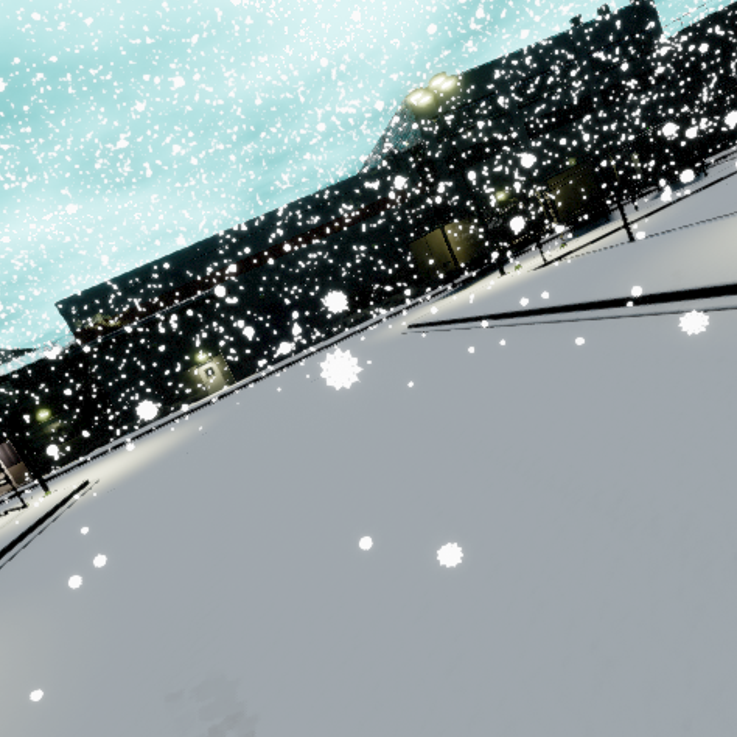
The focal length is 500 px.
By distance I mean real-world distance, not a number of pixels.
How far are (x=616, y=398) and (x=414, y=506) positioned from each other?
279 cm

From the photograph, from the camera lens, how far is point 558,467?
5.07 m

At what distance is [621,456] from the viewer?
4.76 meters

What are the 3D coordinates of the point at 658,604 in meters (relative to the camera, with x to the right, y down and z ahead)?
(1.75, 1.43, 2.96)

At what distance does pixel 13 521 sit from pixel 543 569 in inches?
813

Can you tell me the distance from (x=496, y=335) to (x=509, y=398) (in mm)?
5607

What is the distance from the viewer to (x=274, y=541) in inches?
251

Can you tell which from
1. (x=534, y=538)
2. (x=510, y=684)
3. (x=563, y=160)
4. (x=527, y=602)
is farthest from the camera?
(x=563, y=160)

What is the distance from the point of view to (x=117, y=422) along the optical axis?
4144cm

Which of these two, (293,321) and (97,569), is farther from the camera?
(293,321)

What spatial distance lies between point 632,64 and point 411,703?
57.3 metres

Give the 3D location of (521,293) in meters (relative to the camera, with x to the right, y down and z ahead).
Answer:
(5.04, -2.44, 16.63)

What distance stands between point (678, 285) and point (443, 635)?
25.7 feet

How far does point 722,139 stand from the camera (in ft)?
168

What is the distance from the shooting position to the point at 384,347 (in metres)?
21.1

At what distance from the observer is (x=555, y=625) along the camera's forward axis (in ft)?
10.3

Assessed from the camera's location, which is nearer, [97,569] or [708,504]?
[708,504]

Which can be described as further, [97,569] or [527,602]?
[97,569]

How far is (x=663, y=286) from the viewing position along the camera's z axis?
9094mm

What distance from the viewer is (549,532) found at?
4.08 metres

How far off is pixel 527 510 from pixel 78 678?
5024 mm

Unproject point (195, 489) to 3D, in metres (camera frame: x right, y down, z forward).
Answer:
(-4.01, 2.81, 11.30)

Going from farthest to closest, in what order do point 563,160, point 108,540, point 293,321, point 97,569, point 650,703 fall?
1. point 563,160
2. point 293,321
3. point 108,540
4. point 97,569
5. point 650,703
